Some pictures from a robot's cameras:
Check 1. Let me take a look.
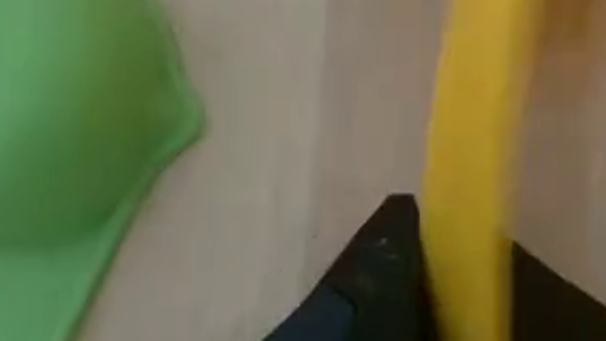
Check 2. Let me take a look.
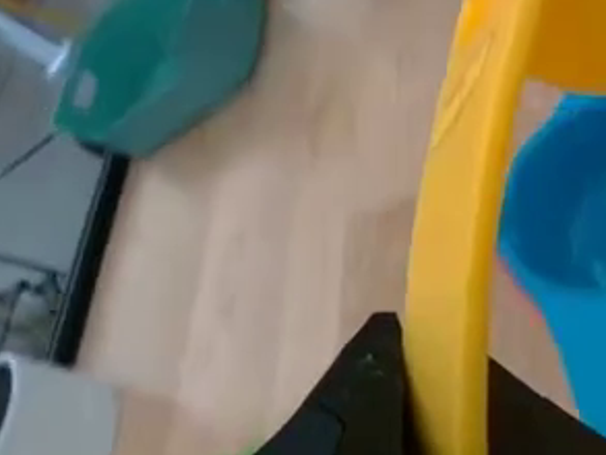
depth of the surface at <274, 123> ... 48.9 centimetres.
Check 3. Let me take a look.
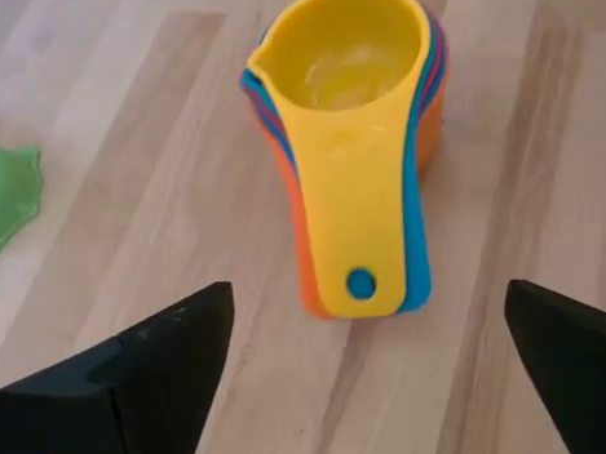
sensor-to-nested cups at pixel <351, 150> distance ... 14.3 centimetres.
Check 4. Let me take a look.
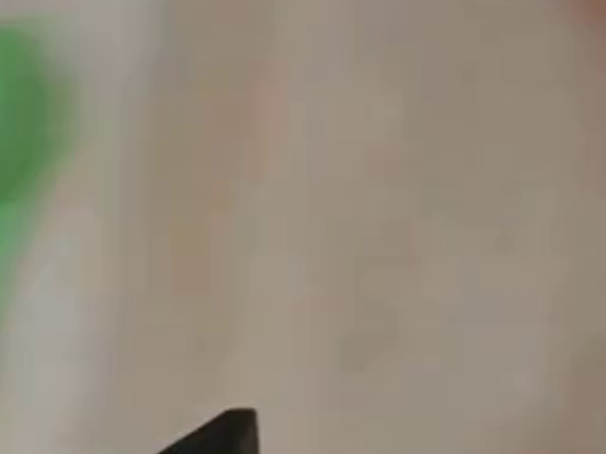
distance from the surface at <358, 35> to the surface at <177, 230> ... 7.7 centimetres.
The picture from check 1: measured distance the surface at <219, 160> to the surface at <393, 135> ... 3.2 centimetres.
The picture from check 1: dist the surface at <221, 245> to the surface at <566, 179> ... 6.1 centimetres.
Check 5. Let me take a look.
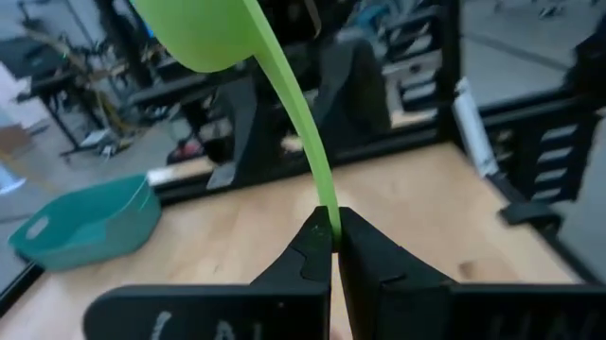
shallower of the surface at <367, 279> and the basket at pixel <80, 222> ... The surface at <367, 279>.
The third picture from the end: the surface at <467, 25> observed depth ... 22.4 centimetres.
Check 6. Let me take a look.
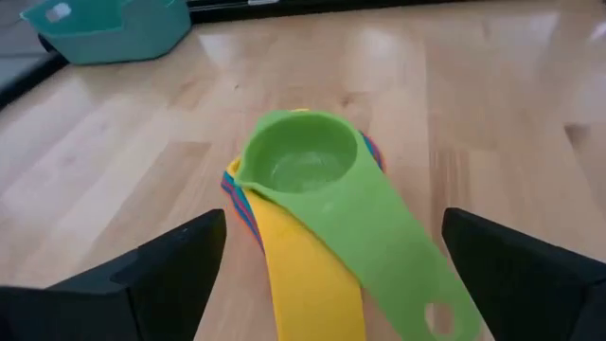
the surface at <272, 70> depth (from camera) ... 36.0 centimetres.
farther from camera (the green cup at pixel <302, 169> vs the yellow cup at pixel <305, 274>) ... The green cup.
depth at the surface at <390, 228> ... 12.4 centimetres.
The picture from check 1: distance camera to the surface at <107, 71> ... 11.1 centimetres.
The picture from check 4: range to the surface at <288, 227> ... 22.3 centimetres.
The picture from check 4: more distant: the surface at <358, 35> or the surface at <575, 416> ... The surface at <358, 35>.
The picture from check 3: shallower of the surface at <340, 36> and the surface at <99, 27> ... The surface at <340, 36>.
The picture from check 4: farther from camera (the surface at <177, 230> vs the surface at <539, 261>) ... The surface at <177, 230>.
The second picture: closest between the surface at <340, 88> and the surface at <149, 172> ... The surface at <340, 88>.
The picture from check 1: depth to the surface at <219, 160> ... 12.9 centimetres.
